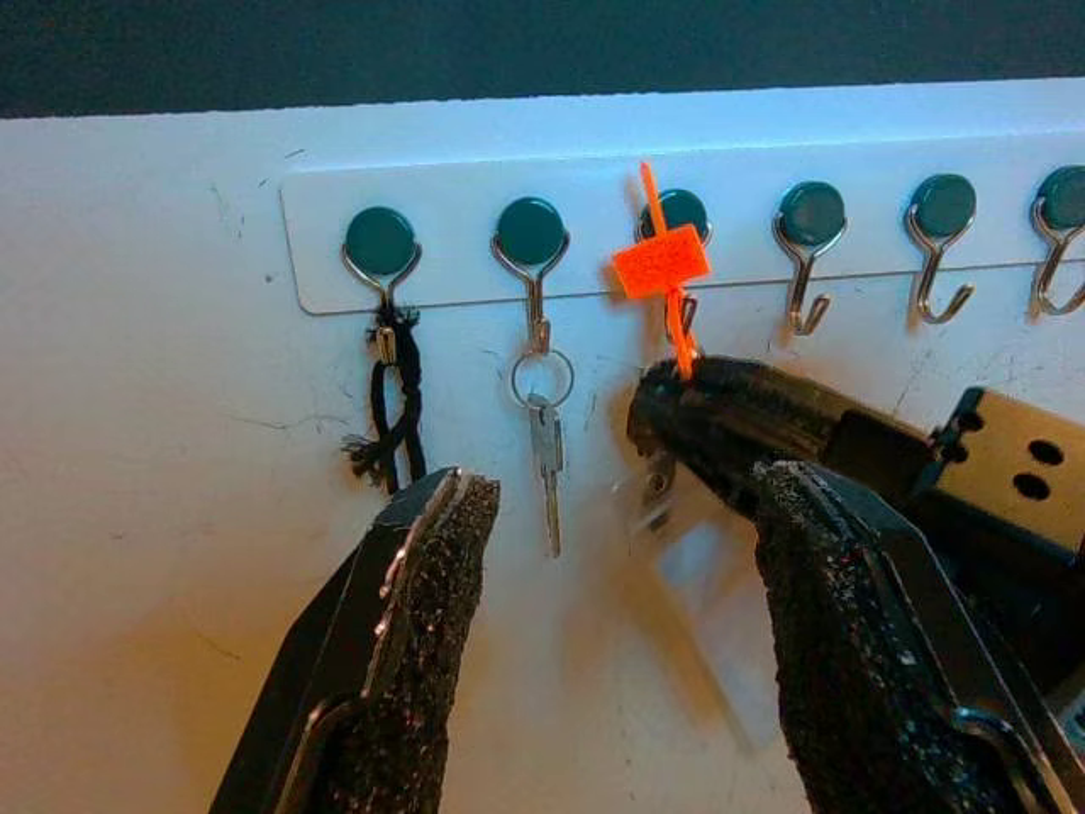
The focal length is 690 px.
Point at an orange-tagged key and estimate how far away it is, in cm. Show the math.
Position in the image: (653, 267)
Endpoints: (621, 281), (700, 246)
Span in the image = sqrt((700 - 621)**2 + (281 - 246)**2) = 86 px
True span ~ 2.3 cm
Distance from the camera = focal length * true span / span in the image = 690 * 2.3 / 86 = 18.5 cm
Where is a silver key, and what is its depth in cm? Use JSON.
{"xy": [548, 445], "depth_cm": 20.7}
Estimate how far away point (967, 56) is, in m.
0.21
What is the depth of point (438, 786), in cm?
8.7
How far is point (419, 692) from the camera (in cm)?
7.6
